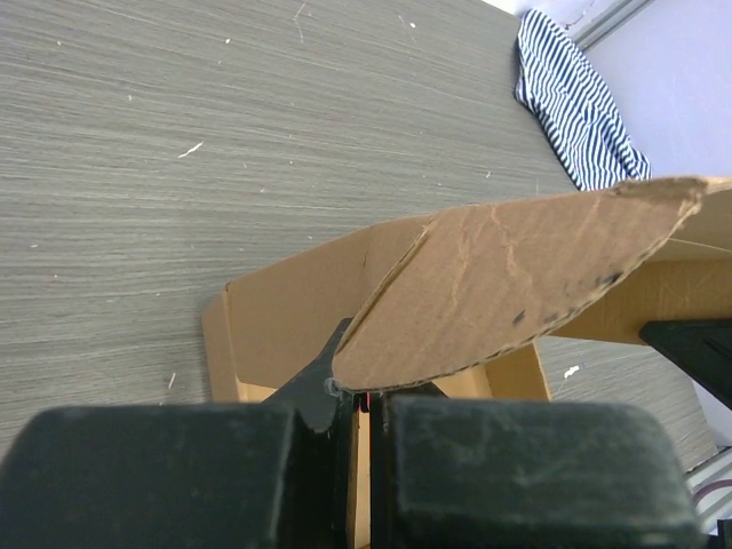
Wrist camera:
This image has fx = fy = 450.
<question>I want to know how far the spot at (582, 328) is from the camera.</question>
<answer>0.326 meters from the camera.</answer>
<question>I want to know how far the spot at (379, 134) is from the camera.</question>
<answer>0.458 meters from the camera.</answer>
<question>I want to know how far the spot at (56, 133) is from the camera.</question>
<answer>0.295 meters from the camera.</answer>
